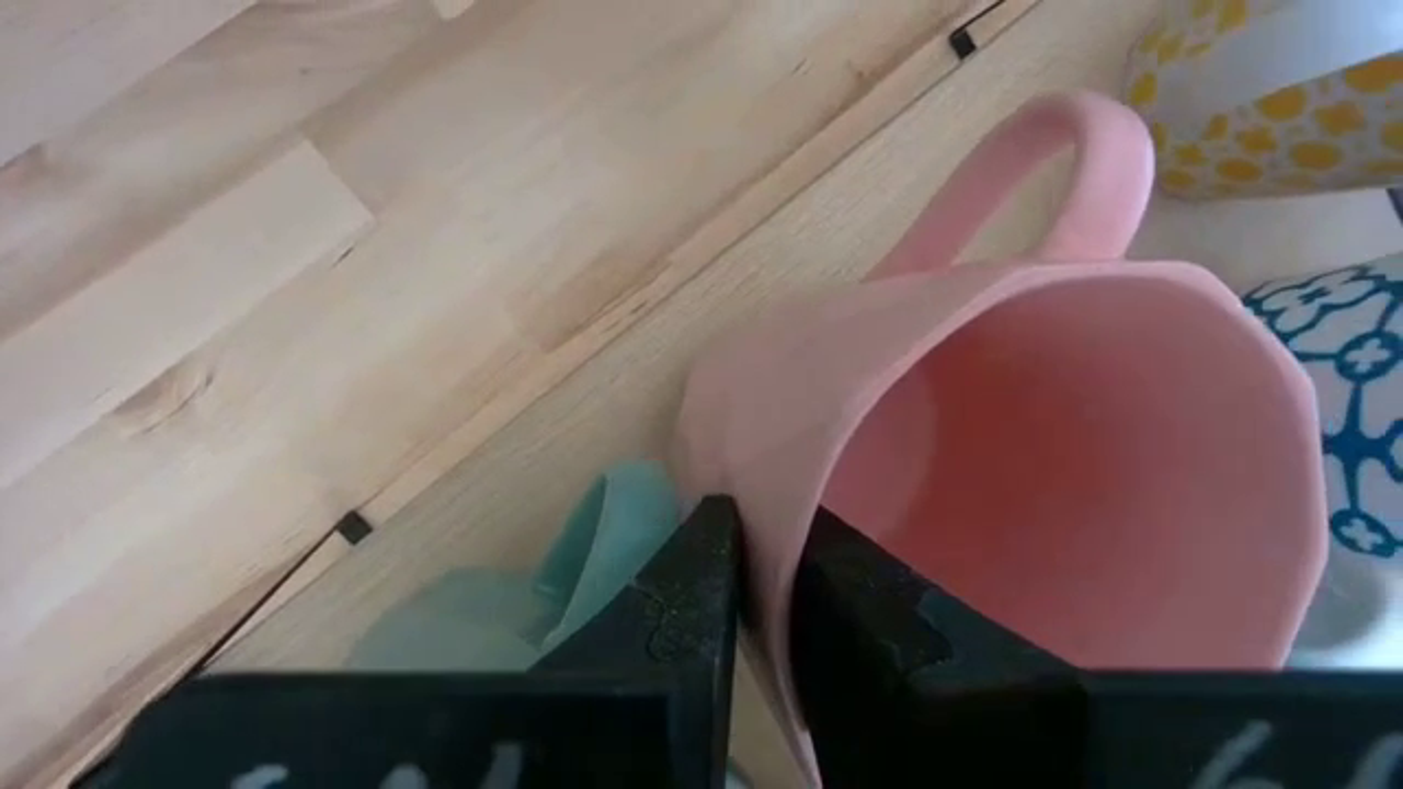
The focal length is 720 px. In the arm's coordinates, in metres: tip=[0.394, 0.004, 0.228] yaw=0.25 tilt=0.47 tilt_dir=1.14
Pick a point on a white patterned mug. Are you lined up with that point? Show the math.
White patterned mug: at (1331, 314)
Spot straight below the gripper: (637, 461)
Offset right in the picture ~ 0.145 m
Offset up in the picture ~ 0.038 m
Picture right, in the arm's axes = (cos(yaw), sin(yaw)) = (cos(0.25), sin(0.25)) = (0.969, 0.247)
Picture up, in the arm's axes = (-sin(yaw), cos(yaw)) = (-0.247, 0.969)
Move = offset right * picture right + offset up * picture up = 0.145 * (0.969, 0.247) + 0.038 * (-0.247, 0.969) = (0.131, 0.073) m
Target = tip + move = (0.394, 0.004) + (0.131, 0.073) = (0.525, 0.077) m
Distance to move = sqrt(0.131**2 + 0.073**2) = 0.150 m
Lined up (within 0.02 m)? 0.150 >= 0.02, so no
